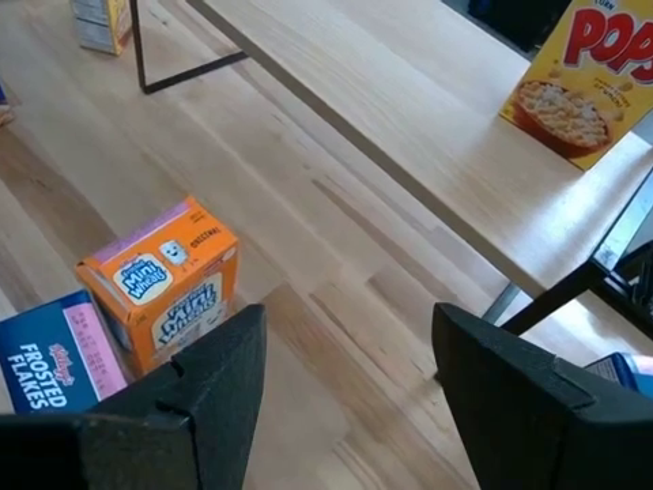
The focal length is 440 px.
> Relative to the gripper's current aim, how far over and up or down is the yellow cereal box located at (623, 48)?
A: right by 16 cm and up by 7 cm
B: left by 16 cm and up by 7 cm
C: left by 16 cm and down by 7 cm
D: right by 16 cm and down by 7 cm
A
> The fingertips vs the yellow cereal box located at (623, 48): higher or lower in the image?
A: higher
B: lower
B
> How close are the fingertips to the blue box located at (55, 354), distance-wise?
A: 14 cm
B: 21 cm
A
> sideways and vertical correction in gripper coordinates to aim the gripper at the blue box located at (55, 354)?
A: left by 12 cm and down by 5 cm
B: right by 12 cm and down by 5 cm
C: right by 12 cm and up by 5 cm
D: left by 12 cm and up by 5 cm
A
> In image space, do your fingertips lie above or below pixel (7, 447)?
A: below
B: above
B
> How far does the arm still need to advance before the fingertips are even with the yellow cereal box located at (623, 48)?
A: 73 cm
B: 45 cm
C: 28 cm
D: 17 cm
D
